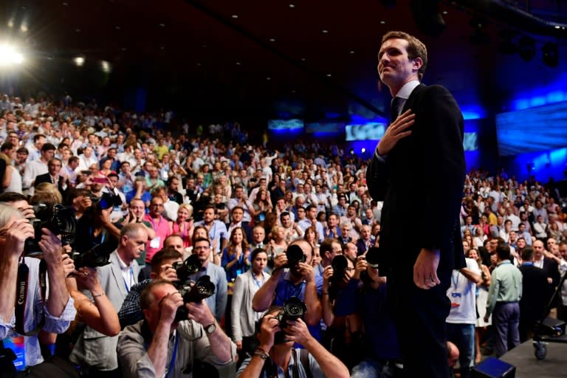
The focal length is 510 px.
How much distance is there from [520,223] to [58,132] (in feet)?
29.7

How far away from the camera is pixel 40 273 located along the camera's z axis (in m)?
1.93

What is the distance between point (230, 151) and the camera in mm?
12617

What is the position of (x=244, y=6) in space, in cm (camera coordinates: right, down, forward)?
(-76, -352, 988)

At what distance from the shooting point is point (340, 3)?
953 centimetres

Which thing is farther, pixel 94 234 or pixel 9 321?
pixel 94 234

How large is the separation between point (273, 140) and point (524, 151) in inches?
339

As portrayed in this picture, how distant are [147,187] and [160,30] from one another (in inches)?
219

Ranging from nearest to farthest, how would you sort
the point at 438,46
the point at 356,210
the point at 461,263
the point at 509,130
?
the point at 461,263 < the point at 356,210 < the point at 438,46 < the point at 509,130

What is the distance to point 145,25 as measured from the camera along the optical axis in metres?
10.9

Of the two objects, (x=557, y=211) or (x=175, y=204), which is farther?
(x=557, y=211)

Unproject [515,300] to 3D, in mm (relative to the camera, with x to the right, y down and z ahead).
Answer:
(2528, 1210, 5590)

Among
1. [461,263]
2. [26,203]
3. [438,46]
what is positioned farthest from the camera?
[438,46]

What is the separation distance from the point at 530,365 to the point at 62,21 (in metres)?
11.0

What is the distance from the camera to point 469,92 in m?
15.0

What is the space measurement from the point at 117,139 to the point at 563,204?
1277 centimetres

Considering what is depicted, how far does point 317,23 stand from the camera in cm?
1053

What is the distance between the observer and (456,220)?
4.82 feet

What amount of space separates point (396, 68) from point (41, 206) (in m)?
1.41

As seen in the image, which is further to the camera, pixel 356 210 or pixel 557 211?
pixel 557 211

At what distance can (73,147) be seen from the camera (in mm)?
8039

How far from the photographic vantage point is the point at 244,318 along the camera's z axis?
4.03m

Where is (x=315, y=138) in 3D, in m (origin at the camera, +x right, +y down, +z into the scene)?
(1.21, -1.90, 19.27)
